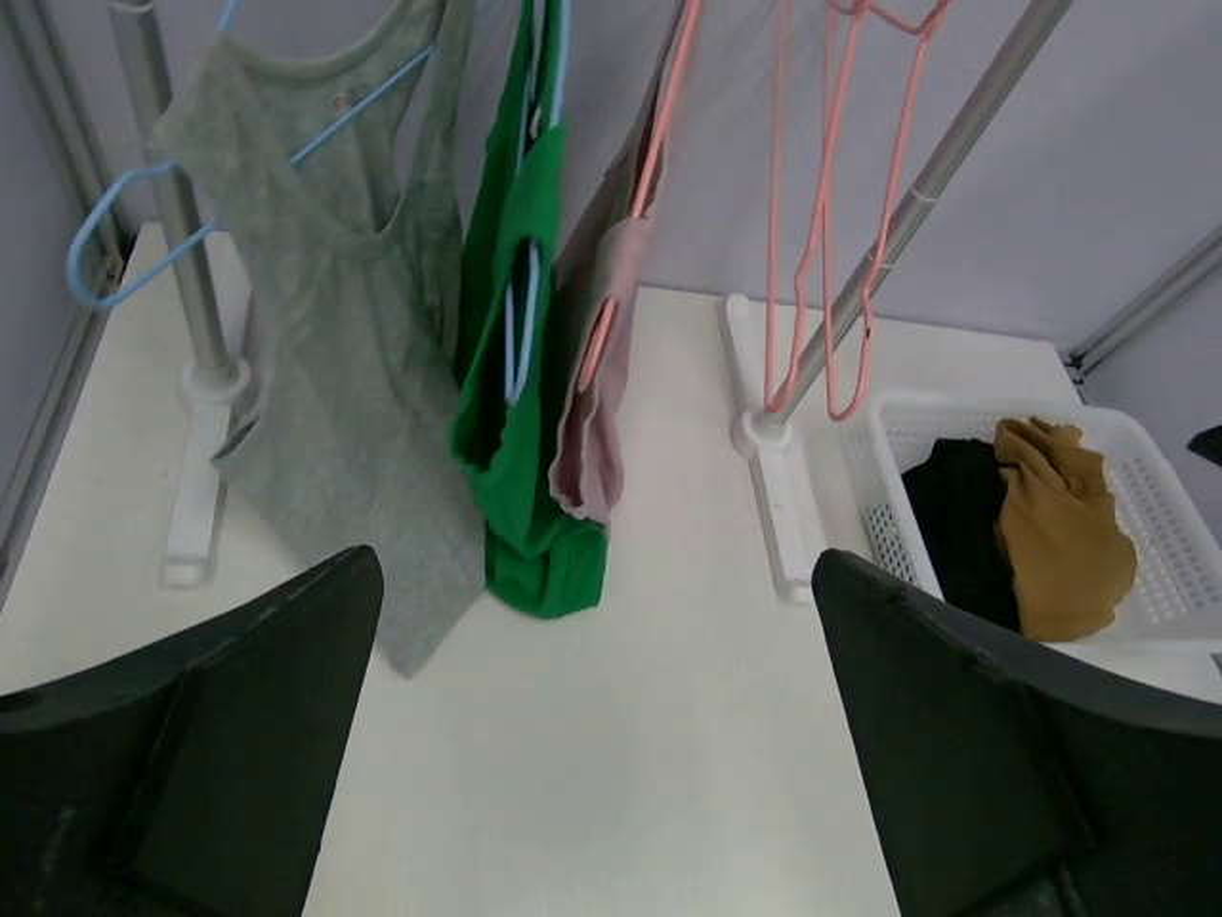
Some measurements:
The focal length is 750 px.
Longest visible extent of the brown garment at (1066, 549)?
[A] 0.209 metres [B] 0.098 metres
Answer:
[A]
Let me know whether the brown garment at (1066, 549) exceeds 0.05 metres in width.
[A] No [B] Yes
Answer:
[B]
What's farther from the viewpoint: the mauve garment at (600, 258) or the white basket?
[A] the mauve garment [B] the white basket
Answer:
[B]
What's the spatial distance between the brown garment at (1066, 549) and the white basket at (1173, 606)?
[A] 0.182 metres [B] 0.355 metres
Answer:
[A]
Say the depth of the brown garment at (1066, 549).
[A] 0.363 metres [B] 0.654 metres
Answer:
[B]
